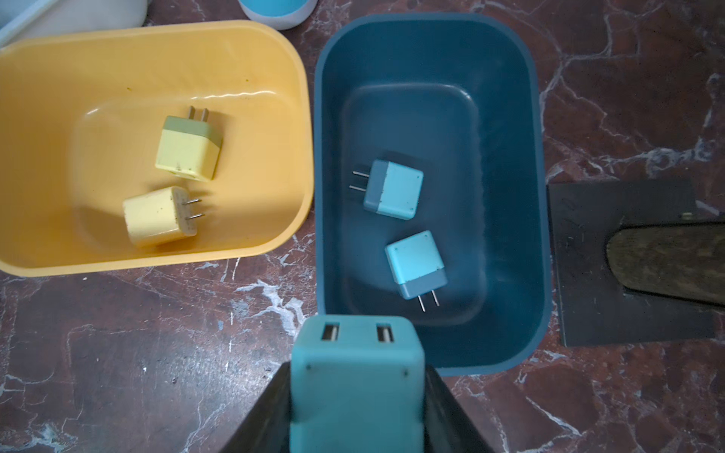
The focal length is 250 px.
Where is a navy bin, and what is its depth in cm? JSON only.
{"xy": [426, 93], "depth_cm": 25.0}
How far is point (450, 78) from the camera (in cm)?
24.1
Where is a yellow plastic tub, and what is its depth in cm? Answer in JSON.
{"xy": [91, 90], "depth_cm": 22.8}
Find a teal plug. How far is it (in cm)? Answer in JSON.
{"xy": [391, 191], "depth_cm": 21.8}
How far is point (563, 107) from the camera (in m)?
0.256
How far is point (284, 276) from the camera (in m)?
0.242
